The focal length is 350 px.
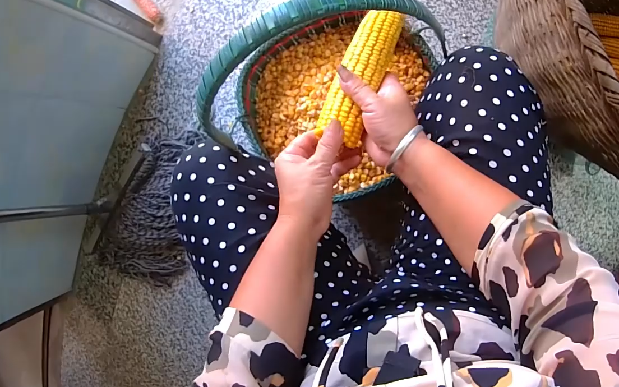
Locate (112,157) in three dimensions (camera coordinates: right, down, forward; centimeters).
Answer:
(-52.3, -10.3, 80.5)

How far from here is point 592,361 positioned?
14.0 centimetres

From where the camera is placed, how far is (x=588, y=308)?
0.573ft

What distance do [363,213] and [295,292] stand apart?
0.409 m

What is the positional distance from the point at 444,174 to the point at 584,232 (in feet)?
2.087

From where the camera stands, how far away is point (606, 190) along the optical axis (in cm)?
60.9

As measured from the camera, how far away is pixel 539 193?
0.962ft

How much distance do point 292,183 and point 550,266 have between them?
0.799ft

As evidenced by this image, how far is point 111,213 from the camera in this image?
30.12 inches

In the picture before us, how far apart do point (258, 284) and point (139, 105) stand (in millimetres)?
679

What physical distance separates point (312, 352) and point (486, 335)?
173 mm

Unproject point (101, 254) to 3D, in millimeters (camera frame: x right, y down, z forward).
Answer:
(-567, 150, 803)

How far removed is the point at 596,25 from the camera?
50.6cm

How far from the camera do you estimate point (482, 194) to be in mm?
270

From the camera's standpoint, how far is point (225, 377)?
259 mm

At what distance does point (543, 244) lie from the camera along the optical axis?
22.3 centimetres

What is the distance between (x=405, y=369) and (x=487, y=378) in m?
0.104

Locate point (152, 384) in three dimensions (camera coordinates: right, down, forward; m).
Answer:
(-0.483, 0.544, 0.834)
